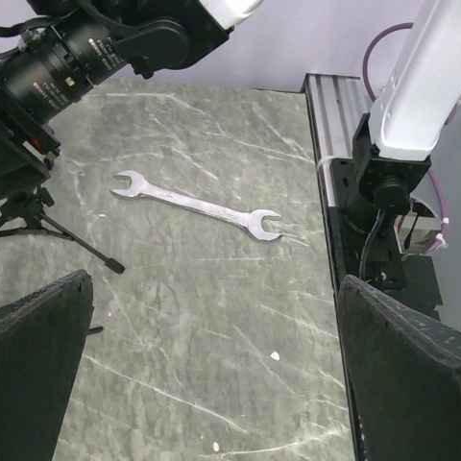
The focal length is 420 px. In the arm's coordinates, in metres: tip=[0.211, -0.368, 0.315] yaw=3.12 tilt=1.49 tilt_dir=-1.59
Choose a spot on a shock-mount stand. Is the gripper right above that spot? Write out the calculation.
Shock-mount stand: pixel (22, 206)
Where the gripper would land: (202, 429)
Gap right in the picture ≈ -0.204 m
Gap up in the picture ≈ 0.201 m
Picture right, in the arm's axes = (cos(yaw), sin(yaw)) = (cos(3.12), sin(3.12)) = (-1.000, 0.022)
Picture up, in the arm's axes = (-sin(yaw), cos(yaw)) = (-0.022, -1.000)
Move = gap right × picture right + gap up × picture up = -0.204 × (-1.000, 0.022) + 0.201 × (-0.022, -1.000) = (0.200, -0.205) m
Target = tip + move = (0.211, -0.368) + (0.200, -0.205) = (0.411, -0.573) m
Distance to move = √(0.200² + (-0.205)²) = 0.286 m
Lined up (within 0.02 m)? 0.286 ≥ 0.02, so no
